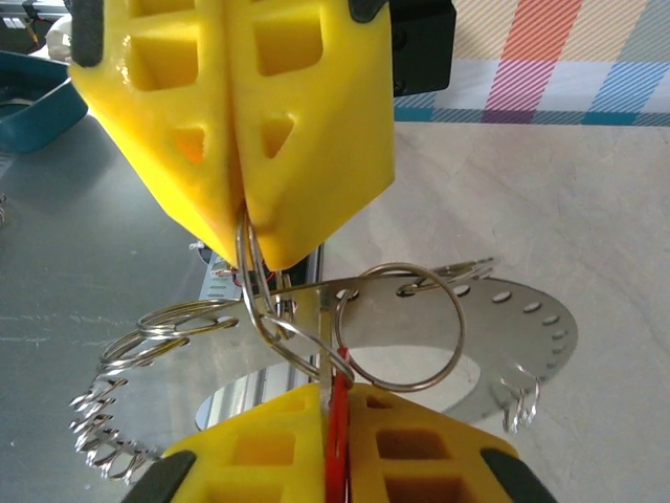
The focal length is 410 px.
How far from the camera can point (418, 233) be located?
0.515 metres

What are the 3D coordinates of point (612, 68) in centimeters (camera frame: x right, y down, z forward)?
(44.2, -28.8, 63.7)

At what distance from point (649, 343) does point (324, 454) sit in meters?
0.490

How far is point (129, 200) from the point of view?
1.807ft

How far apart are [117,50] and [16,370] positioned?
0.467m

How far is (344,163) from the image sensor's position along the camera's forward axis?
6.4 cm

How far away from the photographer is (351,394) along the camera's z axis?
0.083m

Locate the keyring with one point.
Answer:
(462, 339)

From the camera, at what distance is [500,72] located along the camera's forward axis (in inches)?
25.54

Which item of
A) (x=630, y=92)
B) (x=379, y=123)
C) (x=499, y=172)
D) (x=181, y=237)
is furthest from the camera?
(x=630, y=92)

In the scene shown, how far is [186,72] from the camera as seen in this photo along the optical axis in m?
0.067

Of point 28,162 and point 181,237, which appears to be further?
point 28,162

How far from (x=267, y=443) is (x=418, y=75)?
109 millimetres

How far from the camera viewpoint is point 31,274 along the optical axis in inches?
18.80

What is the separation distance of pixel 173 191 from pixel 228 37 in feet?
0.081

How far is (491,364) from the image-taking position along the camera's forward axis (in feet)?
0.490

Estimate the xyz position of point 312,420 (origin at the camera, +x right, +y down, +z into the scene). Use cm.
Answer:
(-0.3, 3.0, 7.3)

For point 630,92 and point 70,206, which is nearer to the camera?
point 70,206
